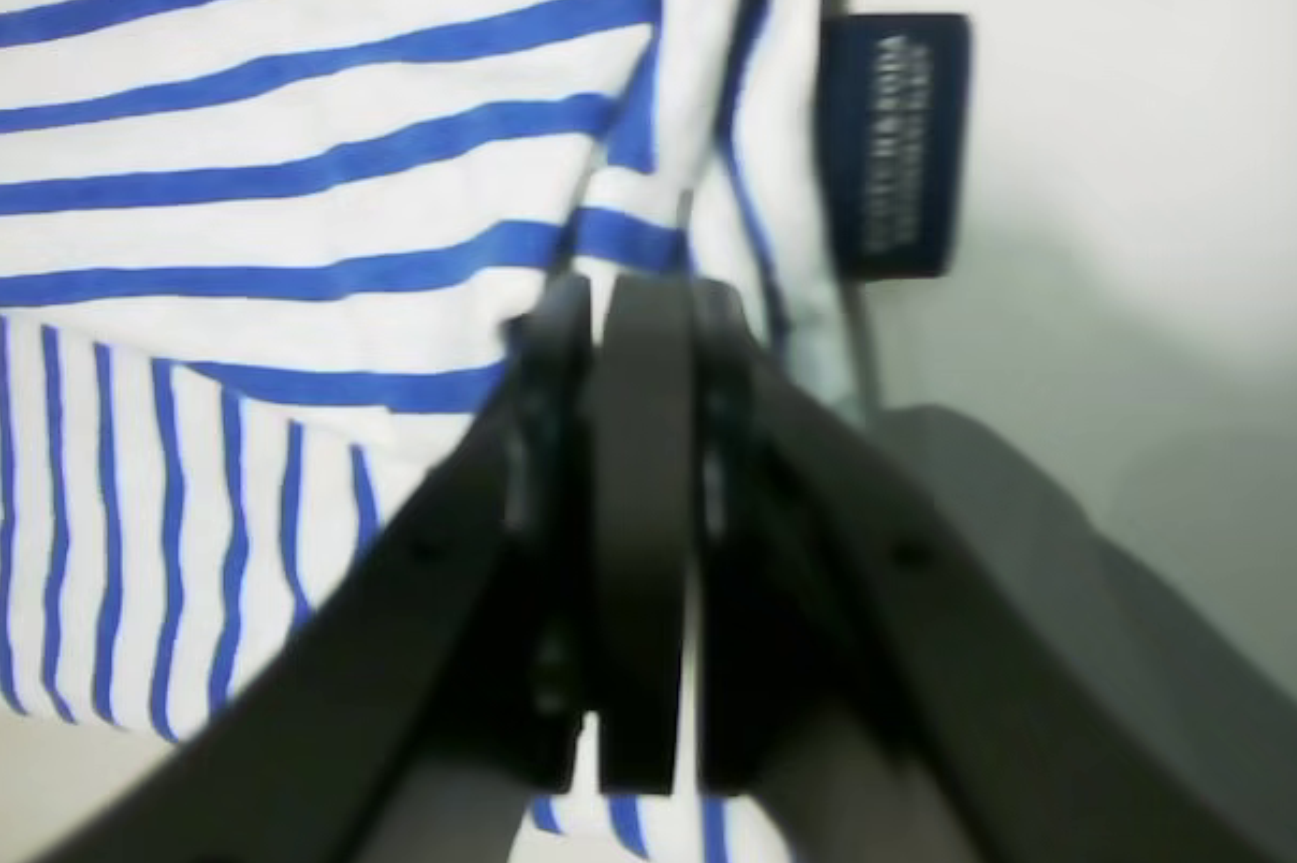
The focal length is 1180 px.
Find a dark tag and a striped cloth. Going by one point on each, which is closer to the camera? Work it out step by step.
Dark tag: at (892, 56), depth ≈ 15.0 cm
Striped cloth: at (24, 159), depth ≈ 23.2 cm
Compare the depths: 15.0 < 23.2
Answer: dark tag
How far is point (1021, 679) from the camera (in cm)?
7.3
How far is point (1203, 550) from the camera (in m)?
0.142
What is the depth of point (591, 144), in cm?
16.2
